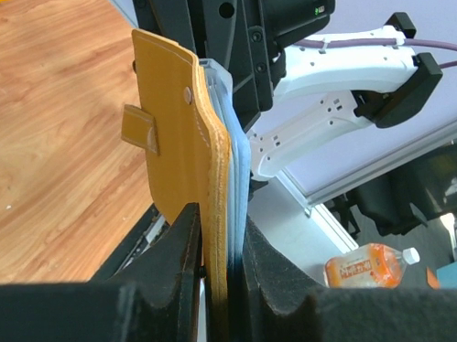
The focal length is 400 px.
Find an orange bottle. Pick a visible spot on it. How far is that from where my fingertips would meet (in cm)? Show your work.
Where the fingertips would meet: pixel (222, 213), depth ≈ 14.9 cm
Orange bottle: pixel (372, 267), depth ≈ 82.2 cm
Ahead = object depth - fingertip depth = 82.2 - 14.9 = 67.3 cm
Right of the fingertips ≈ 31.0 cm
Down from the fingertips ≈ 19.7 cm
Straight-line distance = √(ahead² + right² + down²) = √(67.3² + 31.0² + 19.7²) = 76.7 cm
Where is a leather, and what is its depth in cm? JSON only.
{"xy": [183, 159], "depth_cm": 16.2}
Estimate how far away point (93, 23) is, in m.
0.76
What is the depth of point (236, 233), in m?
0.11
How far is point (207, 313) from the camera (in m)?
0.09
